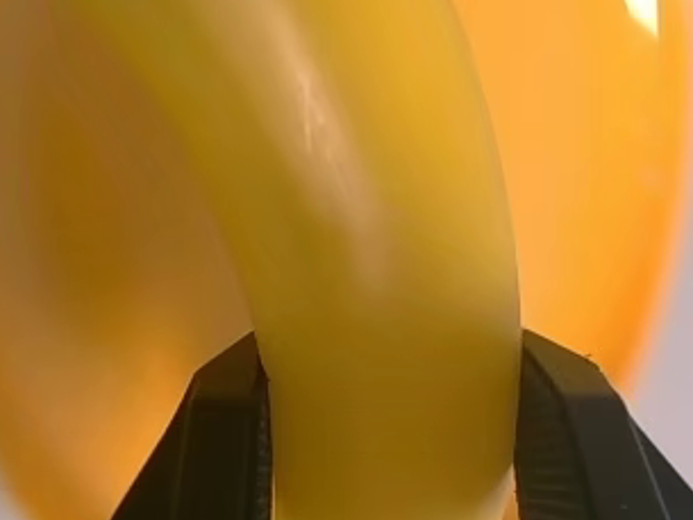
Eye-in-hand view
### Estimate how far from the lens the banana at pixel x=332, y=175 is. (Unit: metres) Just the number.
0.092

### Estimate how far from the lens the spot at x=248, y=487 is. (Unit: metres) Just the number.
0.087

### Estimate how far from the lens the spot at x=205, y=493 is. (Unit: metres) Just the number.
0.085

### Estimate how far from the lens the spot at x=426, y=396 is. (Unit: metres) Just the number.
0.105

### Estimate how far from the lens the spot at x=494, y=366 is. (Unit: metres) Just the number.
0.108

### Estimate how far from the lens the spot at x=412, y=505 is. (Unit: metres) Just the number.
0.110

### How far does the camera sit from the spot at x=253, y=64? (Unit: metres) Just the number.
0.088

